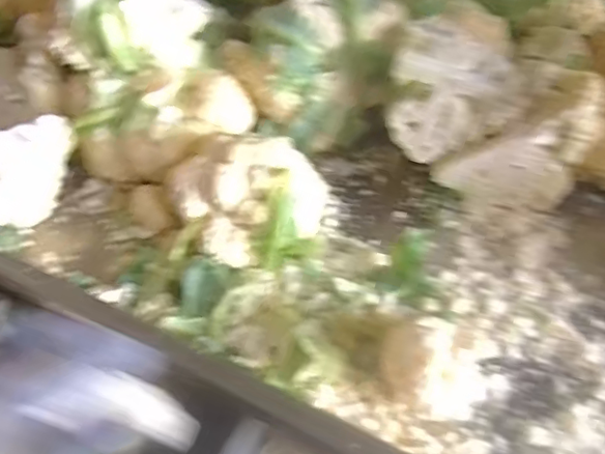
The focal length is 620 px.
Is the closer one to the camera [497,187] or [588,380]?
[588,380]

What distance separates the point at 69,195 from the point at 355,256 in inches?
11.92

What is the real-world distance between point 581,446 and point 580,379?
65 millimetres

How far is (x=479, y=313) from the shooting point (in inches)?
21.58

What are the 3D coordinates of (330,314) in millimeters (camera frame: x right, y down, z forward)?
(24, 75, 532)

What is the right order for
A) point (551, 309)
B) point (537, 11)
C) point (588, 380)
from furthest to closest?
point (537, 11)
point (551, 309)
point (588, 380)

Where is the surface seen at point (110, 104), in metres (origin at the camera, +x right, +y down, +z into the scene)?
(-0.191, -0.122, 0.624)

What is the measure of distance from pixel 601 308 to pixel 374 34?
0.339m

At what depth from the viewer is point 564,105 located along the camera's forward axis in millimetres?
555

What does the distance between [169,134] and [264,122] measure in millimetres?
118

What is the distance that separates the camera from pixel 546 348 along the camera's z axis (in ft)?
1.727

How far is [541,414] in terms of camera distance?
18.97 inches

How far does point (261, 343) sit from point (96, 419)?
229mm

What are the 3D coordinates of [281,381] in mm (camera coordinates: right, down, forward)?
(-16, 114, 456)

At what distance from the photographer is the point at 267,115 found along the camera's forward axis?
2.151 ft

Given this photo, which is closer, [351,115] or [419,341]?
[419,341]

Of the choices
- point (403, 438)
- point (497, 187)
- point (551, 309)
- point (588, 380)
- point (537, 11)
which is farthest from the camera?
point (537, 11)

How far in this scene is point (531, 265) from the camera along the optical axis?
0.589m

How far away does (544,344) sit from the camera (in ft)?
1.734

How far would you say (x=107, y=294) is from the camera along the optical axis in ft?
1.741

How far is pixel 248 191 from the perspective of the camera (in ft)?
1.774

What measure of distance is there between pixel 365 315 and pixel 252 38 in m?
0.303
